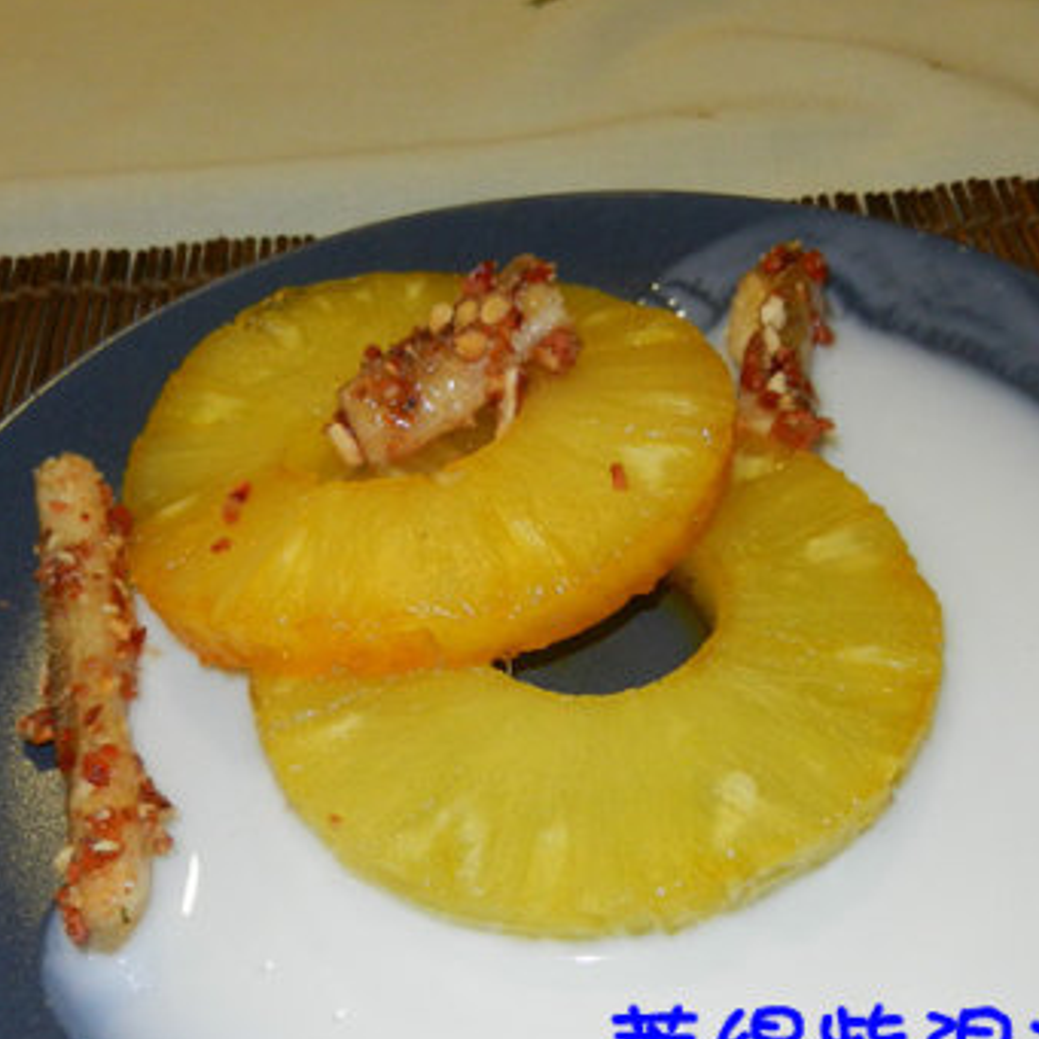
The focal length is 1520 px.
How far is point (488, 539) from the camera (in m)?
0.206
